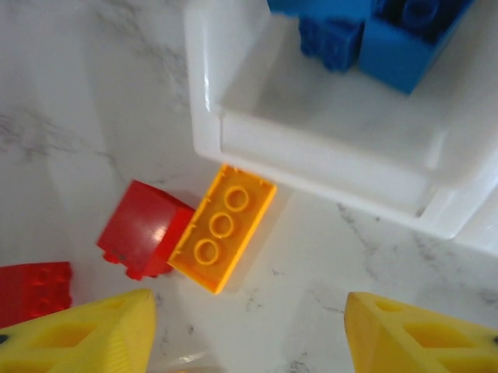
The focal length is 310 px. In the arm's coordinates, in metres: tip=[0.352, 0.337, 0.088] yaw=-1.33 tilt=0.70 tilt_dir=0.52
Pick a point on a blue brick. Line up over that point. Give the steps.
Blue brick: at (355, 11)
Going straight down, the gripper lands at: (282, 289)
Gap right in the picture ~ 0.041 m
Gap up in the picture ~ 0.117 m
Picture right, in the arm's axes = (cos(yaw), sin(yaw)) = (cos(-1.33), sin(-1.33)) = (0.238, -0.971)
Picture up, in the arm's axes = (-sin(yaw), cos(yaw)) = (0.971, 0.238)
Move = gap right * picture right + gap up * picture up = 0.041 * (0.238, -0.971) + 0.117 * (0.971, 0.238) = (0.123, -0.012) m
New position = tip + move = (0.352, 0.337) + (0.123, -0.012) = (0.475, 0.325) m
Length of the move = sqrt(0.123**2 + (-0.012)**2) = 0.124 m
Lined up already (within 0.02 m)? 0.124 >= 0.02, so no
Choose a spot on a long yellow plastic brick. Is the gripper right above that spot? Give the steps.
Long yellow plastic brick: at (212, 245)
Going straight down, the gripper lands at: (282, 289)
Gap right in the picture ~ -0.035 m
Gap up in the picture ~ 0.023 m
Picture right, in the arm's axes = (cos(yaw), sin(yaw)) = (cos(-1.33), sin(-1.33)) = (0.238, -0.971)
Picture up, in the arm's axes = (-sin(yaw), cos(yaw)) = (0.971, 0.238)
Move = gap right * picture right + gap up * picture up = -0.035 * (0.238, -0.971) + 0.023 * (0.971, 0.238) = (0.014, 0.039) m
New position = tip + move = (0.352, 0.337) + (0.014, 0.039) = (0.366, 0.376) m
Length of the move = sqrt(0.014**2 + 0.039**2) = 0.041 m
Lined up (within 0.02 m)? 0.041 >= 0.02, so no
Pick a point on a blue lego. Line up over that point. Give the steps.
Blue lego: at (407, 35)
Going straight down, the gripper lands at: (282, 289)
Gap right in the picture ~ 0.061 m
Gap up in the picture ~ 0.105 m
Picture right, in the arm's axes = (cos(yaw), sin(yaw)) = (cos(-1.33), sin(-1.33)) = (0.238, -0.971)
Picture up, in the arm's axes = (-sin(yaw), cos(yaw)) = (0.971, 0.238)
Move = gap right * picture right + gap up * picture up = 0.061 * (0.238, -0.971) + 0.105 * (0.971, 0.238) = (0.116, -0.034) m
New position = tip + move = (0.352, 0.337) + (0.116, -0.034) = (0.468, 0.303) m
Length of the move = sqrt(0.116**2 + (-0.034)**2) = 0.121 m
Lined up already (within 0.02 m)? 0.121 >= 0.02, so no
